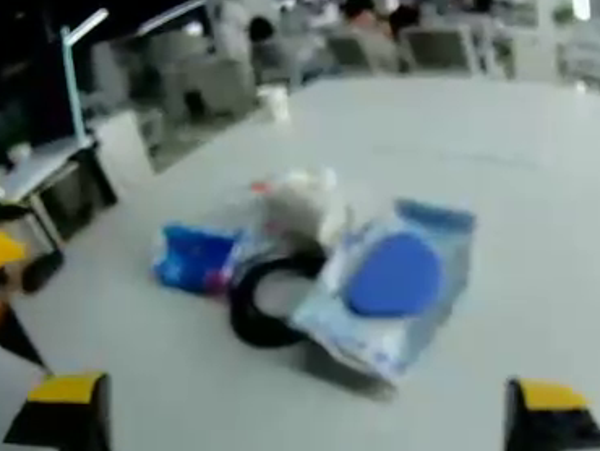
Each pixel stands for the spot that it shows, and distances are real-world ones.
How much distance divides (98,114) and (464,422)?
5260 mm

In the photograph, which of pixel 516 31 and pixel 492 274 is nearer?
pixel 492 274

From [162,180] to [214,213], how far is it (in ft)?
0.815

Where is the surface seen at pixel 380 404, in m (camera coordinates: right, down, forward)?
(0.058, 0.130, 0.222)

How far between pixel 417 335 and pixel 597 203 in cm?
33.3

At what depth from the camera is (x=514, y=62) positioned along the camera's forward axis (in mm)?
2255

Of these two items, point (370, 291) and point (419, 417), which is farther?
point (370, 291)

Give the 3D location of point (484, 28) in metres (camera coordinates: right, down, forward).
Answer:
(1.428, -1.538, 2.083)

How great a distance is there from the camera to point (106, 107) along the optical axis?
4.184 m

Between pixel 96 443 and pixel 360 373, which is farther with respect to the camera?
pixel 360 373

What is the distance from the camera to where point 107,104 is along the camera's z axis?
4190mm

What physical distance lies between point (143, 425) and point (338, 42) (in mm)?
2404

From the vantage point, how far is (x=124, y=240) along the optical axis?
50.9cm

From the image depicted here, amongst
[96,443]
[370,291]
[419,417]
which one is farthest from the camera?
[370,291]

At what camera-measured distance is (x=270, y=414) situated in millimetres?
234

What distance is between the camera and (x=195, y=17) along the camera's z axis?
4.229 m

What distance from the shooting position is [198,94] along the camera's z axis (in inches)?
160.21

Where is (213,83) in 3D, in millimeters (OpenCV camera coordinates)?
(-1025, -1679, 3746)

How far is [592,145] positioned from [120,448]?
0.804 meters

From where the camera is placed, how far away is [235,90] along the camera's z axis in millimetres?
3535

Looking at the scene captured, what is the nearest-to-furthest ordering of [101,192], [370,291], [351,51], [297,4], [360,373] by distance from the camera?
[360,373], [370,291], [101,192], [351,51], [297,4]

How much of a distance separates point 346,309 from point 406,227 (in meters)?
0.127

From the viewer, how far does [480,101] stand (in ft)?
2.322
